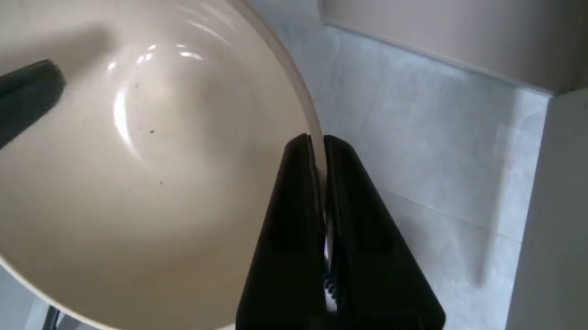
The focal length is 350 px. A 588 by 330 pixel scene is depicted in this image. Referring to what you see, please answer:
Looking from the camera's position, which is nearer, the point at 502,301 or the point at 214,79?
the point at 214,79

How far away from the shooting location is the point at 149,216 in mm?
192

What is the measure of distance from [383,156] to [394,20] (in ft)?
0.837

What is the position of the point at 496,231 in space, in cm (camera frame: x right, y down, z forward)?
(38.6, 12.8, 67.3)

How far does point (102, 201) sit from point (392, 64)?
2.057 feet

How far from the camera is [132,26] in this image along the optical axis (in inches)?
6.21

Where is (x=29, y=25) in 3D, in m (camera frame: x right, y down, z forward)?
(-0.105, -0.056, 0.137)

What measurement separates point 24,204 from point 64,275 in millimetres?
39

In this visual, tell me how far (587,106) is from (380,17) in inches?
12.67

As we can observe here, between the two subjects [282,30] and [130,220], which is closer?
[130,220]

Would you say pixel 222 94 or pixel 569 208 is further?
pixel 569 208

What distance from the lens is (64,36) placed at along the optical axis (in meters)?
0.149

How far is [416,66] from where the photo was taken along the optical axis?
0.689m

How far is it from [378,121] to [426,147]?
10.6cm

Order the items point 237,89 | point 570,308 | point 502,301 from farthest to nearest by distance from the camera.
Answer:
point 502,301 > point 570,308 > point 237,89

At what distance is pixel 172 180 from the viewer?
7.69 inches

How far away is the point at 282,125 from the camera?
15.9 centimetres

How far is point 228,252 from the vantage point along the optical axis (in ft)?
0.577

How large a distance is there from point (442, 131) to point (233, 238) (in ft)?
1.995

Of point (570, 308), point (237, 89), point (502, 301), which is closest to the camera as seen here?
point (237, 89)

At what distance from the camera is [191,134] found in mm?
189

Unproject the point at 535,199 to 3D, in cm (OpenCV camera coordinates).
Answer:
(37.9, 5.4, 55.0)

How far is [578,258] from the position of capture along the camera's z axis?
0.438 m
